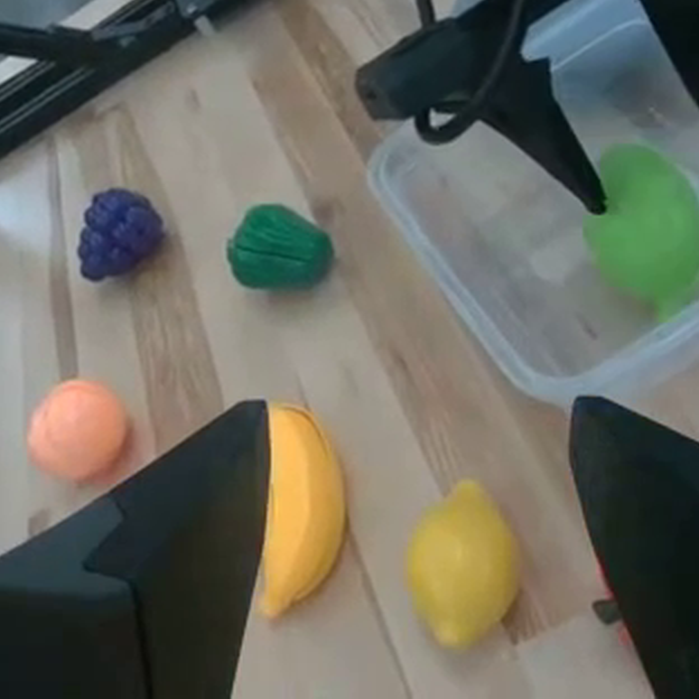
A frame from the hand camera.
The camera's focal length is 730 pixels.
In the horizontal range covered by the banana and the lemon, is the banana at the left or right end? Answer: Left
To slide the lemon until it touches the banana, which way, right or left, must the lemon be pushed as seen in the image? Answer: Left
